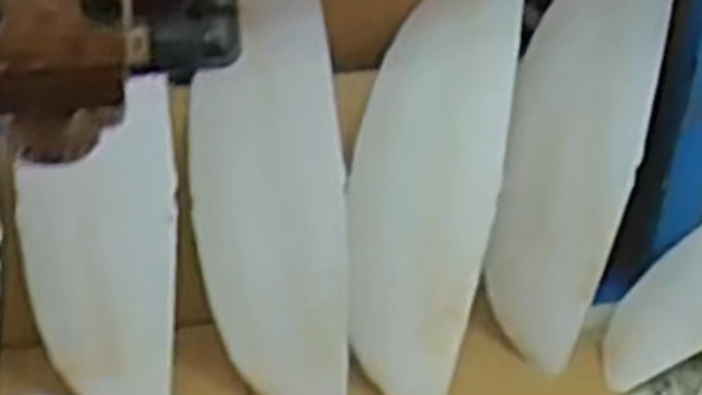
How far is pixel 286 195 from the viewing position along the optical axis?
24.31 inches

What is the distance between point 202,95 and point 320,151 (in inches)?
2.45

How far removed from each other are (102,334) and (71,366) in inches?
0.86

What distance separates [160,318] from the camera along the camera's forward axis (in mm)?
603

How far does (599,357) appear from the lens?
2.161 ft

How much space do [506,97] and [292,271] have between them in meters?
0.136

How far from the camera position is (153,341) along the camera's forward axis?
0.603m

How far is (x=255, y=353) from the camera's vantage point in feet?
2.037

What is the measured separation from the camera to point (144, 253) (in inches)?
23.56

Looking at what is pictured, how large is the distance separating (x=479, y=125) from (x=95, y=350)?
0.213 meters

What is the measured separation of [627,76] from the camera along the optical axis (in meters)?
0.627

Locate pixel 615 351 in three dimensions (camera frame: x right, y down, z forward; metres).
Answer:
(0.138, 0.081, 0.657)

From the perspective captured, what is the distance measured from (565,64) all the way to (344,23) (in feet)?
0.732

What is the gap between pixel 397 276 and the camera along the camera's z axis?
63.2cm

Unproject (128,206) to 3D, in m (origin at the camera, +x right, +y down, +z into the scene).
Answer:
(-0.102, 0.004, 0.595)

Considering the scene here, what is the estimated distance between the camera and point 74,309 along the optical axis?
60.1 cm

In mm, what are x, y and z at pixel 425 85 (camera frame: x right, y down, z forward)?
(37, -56, 633)
